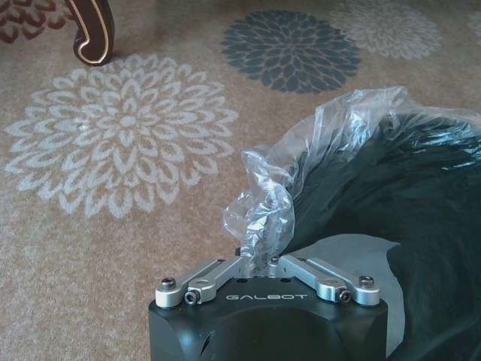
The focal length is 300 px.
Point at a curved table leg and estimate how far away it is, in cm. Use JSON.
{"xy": [92, 14], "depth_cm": 60.7}
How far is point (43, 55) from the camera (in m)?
0.704
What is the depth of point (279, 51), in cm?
78.3
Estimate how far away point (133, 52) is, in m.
0.736
